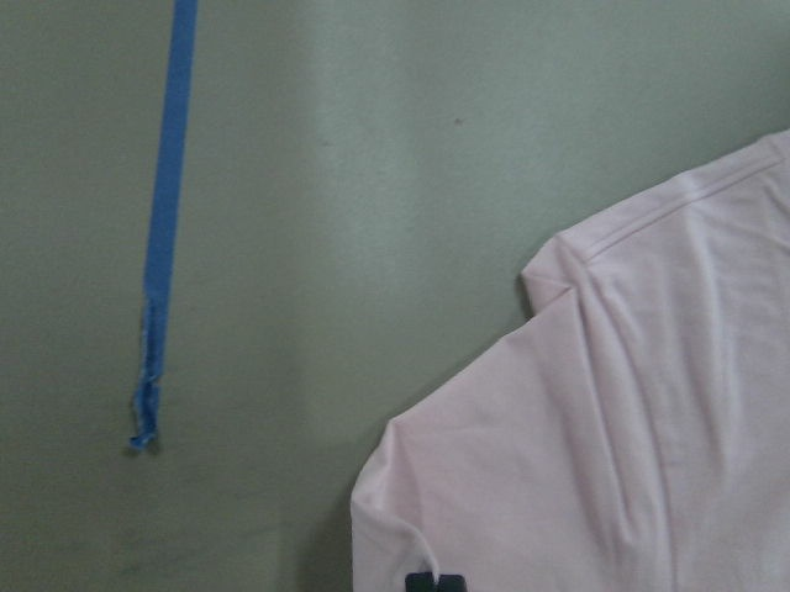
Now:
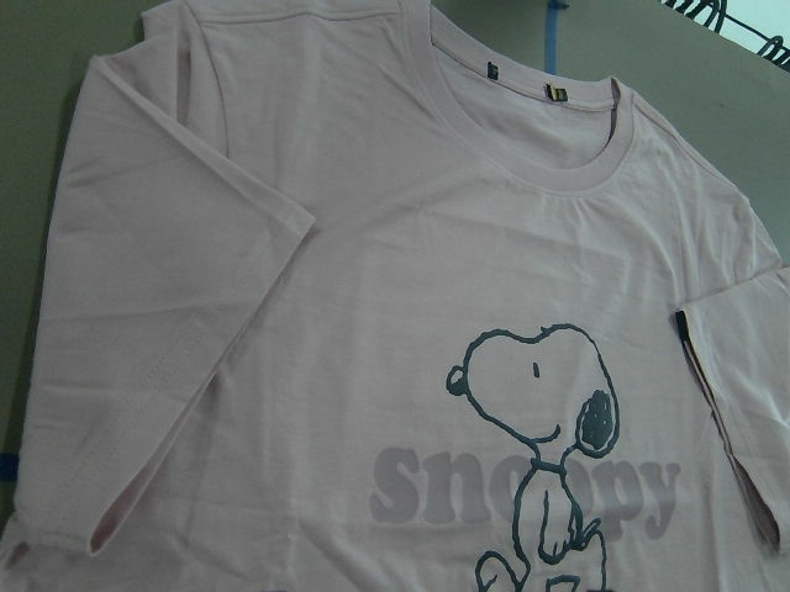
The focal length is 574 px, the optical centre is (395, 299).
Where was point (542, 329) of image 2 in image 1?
out of view
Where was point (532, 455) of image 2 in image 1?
out of view
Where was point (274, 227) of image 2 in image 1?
[732, 504]
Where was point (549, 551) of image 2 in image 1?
out of view
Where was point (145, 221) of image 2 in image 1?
[599, 540]
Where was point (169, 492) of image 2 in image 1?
out of view
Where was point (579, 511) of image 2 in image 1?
out of view
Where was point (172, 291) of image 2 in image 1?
out of view
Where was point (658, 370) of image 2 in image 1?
out of view
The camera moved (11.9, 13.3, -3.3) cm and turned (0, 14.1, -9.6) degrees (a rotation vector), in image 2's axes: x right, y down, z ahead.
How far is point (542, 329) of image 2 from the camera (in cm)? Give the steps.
Same point in image 1: out of view, so can't triangulate
Estimated depth: about 34.4 cm
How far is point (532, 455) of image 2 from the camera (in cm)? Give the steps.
Same point in image 1: out of view, so can't triangulate
Estimated depth: about 32.0 cm
